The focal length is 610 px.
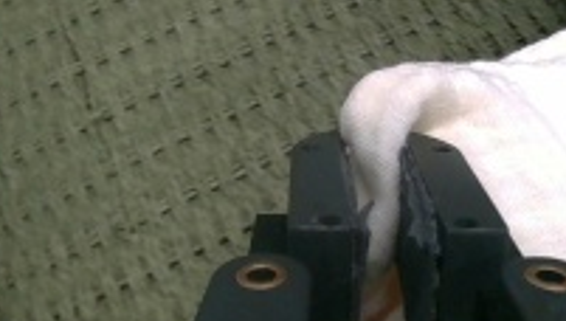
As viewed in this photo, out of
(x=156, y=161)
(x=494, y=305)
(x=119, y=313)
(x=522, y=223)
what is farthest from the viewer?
(x=156, y=161)

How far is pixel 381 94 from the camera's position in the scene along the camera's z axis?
0.122 metres

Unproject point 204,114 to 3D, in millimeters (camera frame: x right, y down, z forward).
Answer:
(-31, -18, 250)

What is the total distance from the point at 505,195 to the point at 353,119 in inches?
1.30

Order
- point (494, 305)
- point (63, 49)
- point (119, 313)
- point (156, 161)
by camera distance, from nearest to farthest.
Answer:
point (494, 305) < point (119, 313) < point (156, 161) < point (63, 49)

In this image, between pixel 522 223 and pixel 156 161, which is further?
pixel 156 161

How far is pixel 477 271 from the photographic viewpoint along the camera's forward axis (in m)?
0.080

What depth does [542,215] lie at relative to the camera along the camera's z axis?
10.3 cm

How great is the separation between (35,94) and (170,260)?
100 millimetres

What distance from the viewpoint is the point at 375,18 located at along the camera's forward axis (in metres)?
0.259

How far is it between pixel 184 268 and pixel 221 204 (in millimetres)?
27

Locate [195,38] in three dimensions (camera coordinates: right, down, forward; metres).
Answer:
(-0.036, -0.052, 0.267)

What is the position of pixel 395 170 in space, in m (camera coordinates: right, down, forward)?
(0.021, 0.002, 0.113)

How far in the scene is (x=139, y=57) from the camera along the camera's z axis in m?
0.267

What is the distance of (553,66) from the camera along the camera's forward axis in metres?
0.127

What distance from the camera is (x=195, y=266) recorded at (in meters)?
0.219

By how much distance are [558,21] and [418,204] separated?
0.186 m

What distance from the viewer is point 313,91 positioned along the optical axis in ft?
0.810

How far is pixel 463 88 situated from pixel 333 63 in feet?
0.437

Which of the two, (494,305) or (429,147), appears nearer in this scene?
(494,305)

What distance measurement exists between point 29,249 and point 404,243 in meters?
0.175

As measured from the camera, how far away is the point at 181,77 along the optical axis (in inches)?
10.20
